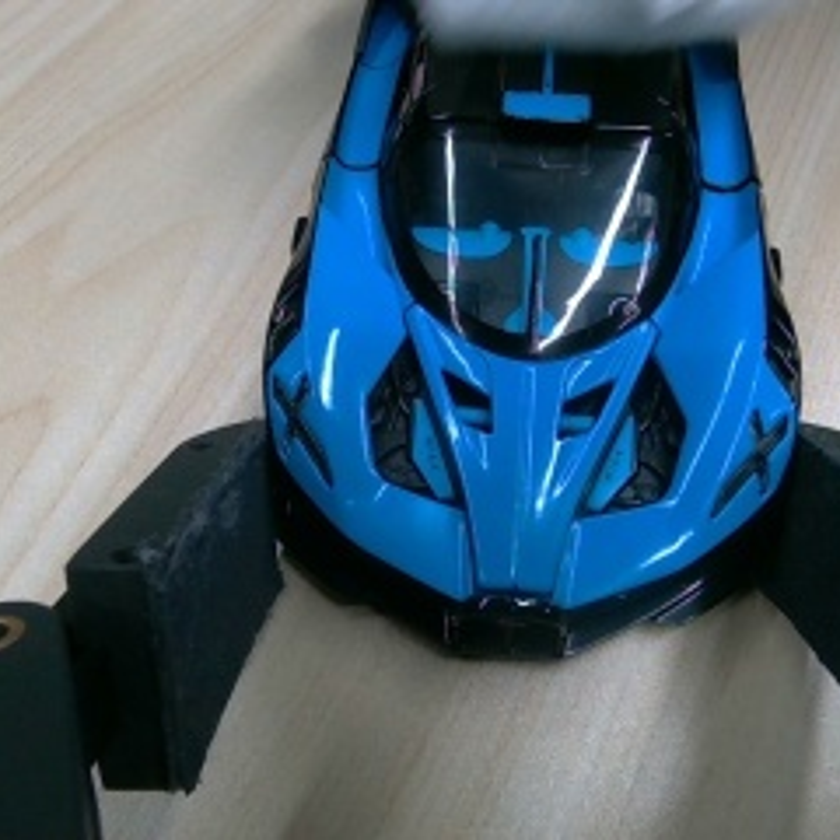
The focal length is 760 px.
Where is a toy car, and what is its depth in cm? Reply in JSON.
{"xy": [533, 358], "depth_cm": 8.4}
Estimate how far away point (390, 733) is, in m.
0.095
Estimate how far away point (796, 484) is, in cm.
8.3
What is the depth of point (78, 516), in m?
0.110
